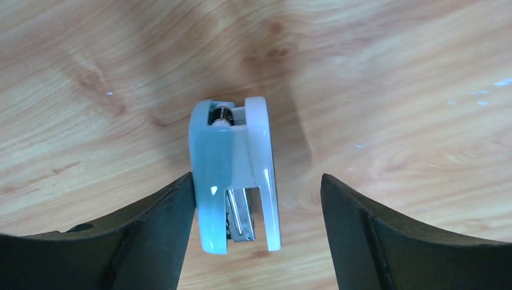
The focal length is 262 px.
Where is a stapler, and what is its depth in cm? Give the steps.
Pixel: (232, 170)
Endpoints: (193, 180), (274, 172)
Size in the image = √((274 − 193)² + (180 − 172)²) = 81 px
True size ≈ 3.9 cm
Distance from the camera = focal length × true size ÷ size in the image = 262 × 3.9 ÷ 81 = 12.6 cm
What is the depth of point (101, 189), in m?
0.17
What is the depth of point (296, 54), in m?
0.12
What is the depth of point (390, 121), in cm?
14.8
